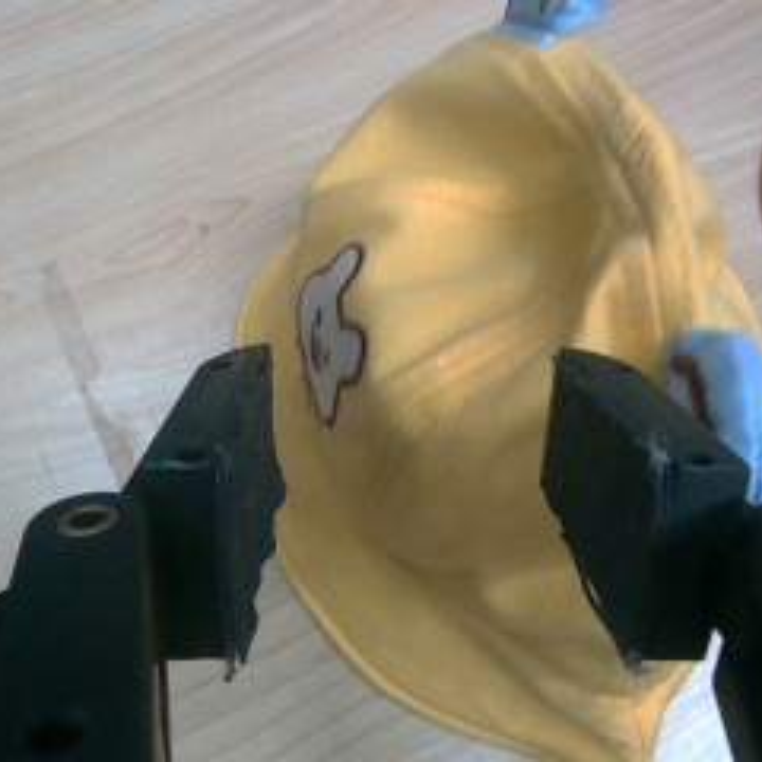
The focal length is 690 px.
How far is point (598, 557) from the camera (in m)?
0.087
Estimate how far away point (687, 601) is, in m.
0.076
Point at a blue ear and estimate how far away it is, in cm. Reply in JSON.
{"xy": [725, 385], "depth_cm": 10.1}
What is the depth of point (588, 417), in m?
0.089
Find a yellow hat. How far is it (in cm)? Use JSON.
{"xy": [509, 236], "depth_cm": 16.3}
